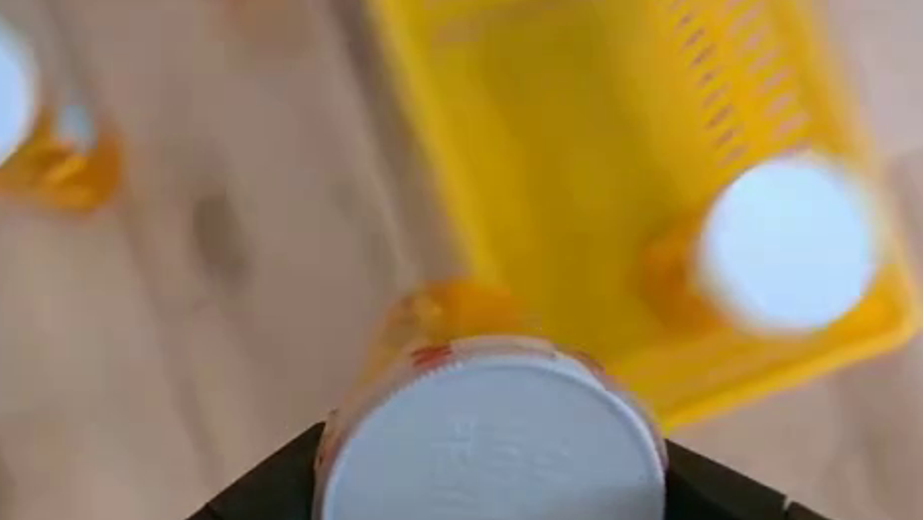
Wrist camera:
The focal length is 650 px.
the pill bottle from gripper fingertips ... 2.8 cm.
